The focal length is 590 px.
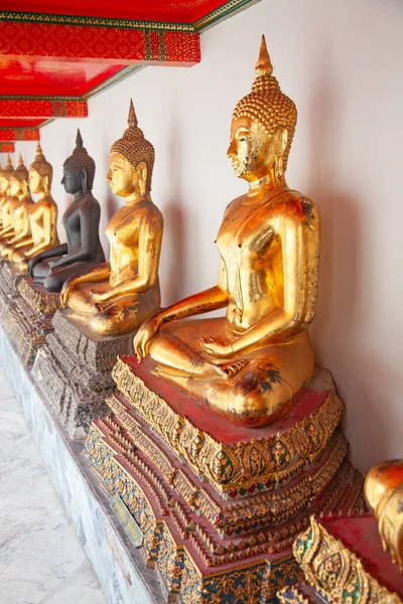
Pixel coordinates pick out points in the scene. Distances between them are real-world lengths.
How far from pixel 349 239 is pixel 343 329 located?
364 millimetres

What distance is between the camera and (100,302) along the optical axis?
320 cm

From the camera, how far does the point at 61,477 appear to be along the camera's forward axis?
294 centimetres

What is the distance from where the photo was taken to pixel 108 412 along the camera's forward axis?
117 inches

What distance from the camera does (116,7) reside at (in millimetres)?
2658

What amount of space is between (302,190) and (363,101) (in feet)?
1.63

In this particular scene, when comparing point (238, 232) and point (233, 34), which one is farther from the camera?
point (233, 34)

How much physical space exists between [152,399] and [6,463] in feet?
5.24

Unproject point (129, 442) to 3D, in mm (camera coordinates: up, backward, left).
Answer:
(-562, -2355, 288)

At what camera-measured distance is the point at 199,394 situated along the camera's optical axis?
6.79ft

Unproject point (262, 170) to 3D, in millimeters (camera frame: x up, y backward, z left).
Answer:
(487, -2184, -226)

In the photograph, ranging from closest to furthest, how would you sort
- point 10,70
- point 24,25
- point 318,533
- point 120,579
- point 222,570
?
point 318,533, point 222,570, point 120,579, point 24,25, point 10,70

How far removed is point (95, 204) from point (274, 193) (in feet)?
7.54

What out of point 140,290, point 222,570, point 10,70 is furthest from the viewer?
point 10,70

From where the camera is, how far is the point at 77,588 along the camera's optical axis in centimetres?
231

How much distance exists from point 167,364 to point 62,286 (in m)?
1.64

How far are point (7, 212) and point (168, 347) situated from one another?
5.36m

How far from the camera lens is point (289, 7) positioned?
2.39m

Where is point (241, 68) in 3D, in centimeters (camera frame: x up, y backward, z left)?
(110, -277, -19)

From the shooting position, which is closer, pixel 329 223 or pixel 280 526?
pixel 280 526

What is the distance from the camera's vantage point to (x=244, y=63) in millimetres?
2738

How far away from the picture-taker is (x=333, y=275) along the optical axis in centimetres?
234
